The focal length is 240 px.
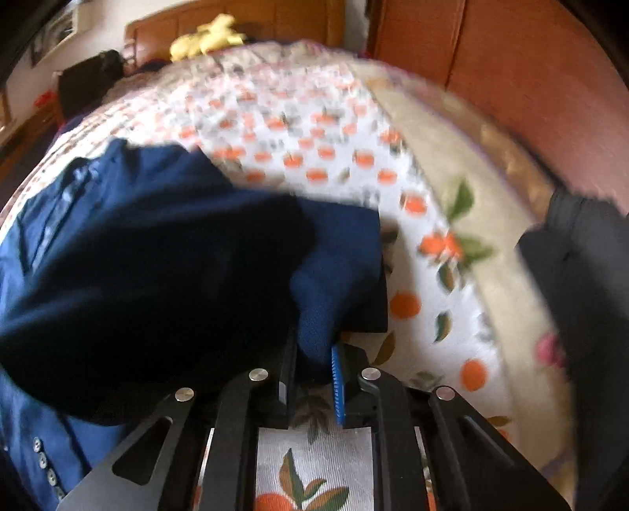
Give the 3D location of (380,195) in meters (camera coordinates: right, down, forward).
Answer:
(0.058, -0.063, 0.202)

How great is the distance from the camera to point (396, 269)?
0.160 metres

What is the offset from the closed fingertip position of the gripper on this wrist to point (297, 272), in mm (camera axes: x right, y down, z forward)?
(-11, -33, 3)

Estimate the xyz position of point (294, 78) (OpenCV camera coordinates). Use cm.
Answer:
(-5.4, -49.8, 49.4)

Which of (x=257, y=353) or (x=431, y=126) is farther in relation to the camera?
(x=431, y=126)

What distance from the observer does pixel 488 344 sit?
0.121m

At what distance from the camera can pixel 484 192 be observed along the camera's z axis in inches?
7.70

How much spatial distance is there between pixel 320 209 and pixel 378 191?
0.230 ft

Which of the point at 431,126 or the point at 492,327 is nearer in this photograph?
the point at 492,327

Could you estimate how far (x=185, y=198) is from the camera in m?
0.131

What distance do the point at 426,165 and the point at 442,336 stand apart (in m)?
0.181

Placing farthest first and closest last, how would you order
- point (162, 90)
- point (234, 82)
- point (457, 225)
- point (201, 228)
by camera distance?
point (162, 90) > point (234, 82) > point (457, 225) > point (201, 228)

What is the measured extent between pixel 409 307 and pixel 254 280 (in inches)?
3.76

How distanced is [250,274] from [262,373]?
0.060 metres

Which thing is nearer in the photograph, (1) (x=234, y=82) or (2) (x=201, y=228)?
(2) (x=201, y=228)

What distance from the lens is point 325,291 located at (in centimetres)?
11.9

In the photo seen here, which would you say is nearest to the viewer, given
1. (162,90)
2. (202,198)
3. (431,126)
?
(202,198)

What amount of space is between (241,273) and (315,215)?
0.071 m

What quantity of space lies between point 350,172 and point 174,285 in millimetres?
190

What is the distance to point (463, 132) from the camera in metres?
0.260

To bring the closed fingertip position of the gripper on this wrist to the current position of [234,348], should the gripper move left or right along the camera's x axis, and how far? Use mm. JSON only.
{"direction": "left", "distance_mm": 45}

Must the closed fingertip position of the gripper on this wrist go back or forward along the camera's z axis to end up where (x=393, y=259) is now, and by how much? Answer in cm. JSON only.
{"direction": "forward", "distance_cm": 3.6}

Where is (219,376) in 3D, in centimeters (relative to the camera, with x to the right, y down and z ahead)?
(-5.0, 5.7, 11.0)

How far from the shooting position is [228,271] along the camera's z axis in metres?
0.115

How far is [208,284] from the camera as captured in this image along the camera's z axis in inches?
4.22

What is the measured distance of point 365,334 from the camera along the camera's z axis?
0.137 m

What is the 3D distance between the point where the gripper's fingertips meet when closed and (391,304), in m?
0.052
